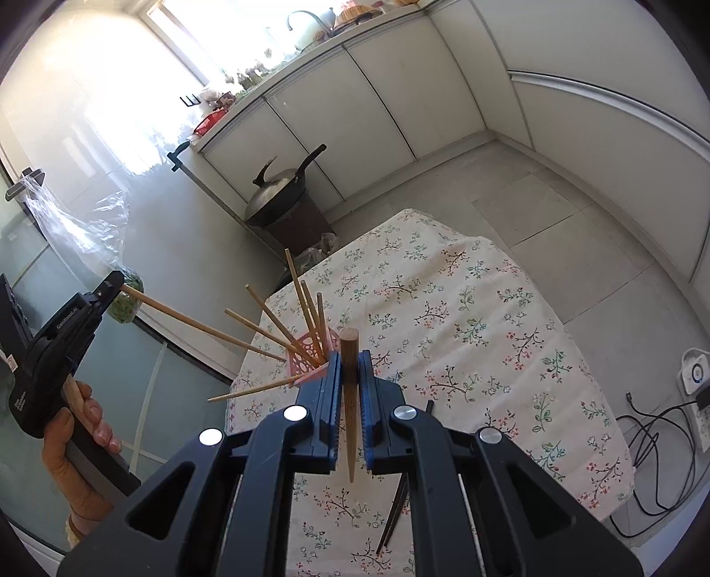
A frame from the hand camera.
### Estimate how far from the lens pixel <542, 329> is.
28.1 cm

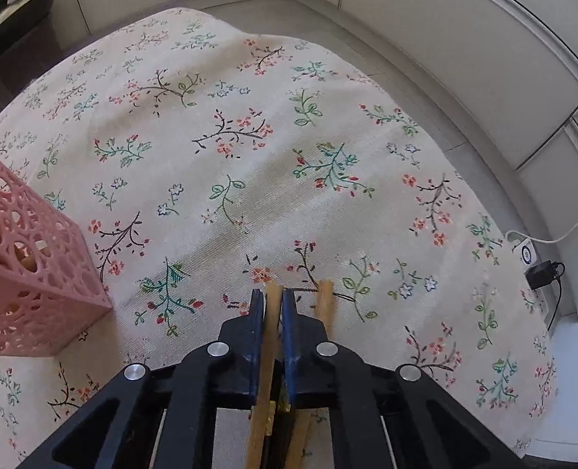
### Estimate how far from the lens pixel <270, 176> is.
16.3 cm

